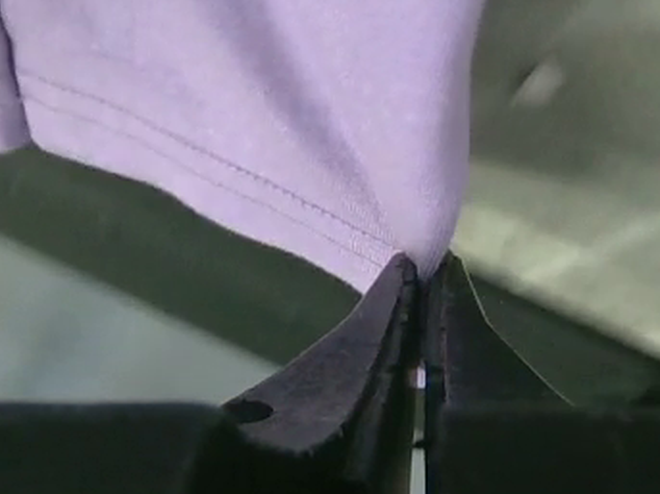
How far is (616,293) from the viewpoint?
0.653ft

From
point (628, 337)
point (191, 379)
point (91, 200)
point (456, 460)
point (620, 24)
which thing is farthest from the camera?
point (191, 379)

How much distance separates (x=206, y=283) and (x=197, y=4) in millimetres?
138

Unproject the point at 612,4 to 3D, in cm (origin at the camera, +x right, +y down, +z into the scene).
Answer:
(5.3, -4.6, 13.4)

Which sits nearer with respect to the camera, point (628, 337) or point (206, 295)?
point (628, 337)

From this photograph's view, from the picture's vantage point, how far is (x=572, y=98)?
155mm

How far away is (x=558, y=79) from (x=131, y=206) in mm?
165

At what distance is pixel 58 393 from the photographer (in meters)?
0.489

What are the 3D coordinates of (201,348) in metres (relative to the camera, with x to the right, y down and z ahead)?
(-0.054, 0.043, 0.345)

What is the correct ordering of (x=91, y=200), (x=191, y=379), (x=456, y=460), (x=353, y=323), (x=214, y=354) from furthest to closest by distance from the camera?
(x=191, y=379) > (x=214, y=354) > (x=91, y=200) > (x=353, y=323) > (x=456, y=460)

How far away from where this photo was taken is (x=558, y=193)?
0.180 meters

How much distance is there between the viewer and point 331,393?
8.3cm

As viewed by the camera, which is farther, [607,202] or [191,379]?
[191,379]

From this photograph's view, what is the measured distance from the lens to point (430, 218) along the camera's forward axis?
143 millimetres

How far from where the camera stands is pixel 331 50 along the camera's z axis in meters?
0.156

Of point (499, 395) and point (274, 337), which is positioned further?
point (274, 337)

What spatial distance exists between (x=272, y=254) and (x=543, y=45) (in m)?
0.130

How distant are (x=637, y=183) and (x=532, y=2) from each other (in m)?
0.051

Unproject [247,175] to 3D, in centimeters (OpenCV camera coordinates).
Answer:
(-2.0, -1.8, 19.7)

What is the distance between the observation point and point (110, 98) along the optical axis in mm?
208

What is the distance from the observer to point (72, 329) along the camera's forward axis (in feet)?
1.310

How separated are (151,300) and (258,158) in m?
0.152

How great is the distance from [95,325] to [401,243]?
265mm
